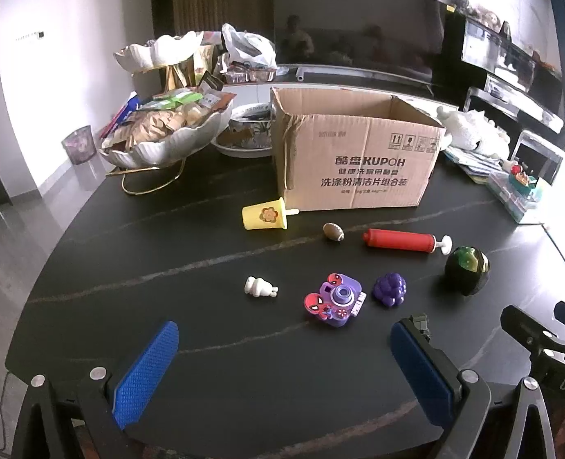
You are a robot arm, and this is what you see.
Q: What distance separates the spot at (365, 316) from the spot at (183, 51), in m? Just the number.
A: 0.549
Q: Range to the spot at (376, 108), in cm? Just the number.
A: 39.3
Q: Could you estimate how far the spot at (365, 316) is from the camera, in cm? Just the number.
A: 25.1
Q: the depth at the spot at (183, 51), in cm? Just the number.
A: 38.1
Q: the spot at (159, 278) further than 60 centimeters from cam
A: No
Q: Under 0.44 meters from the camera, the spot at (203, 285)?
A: Yes
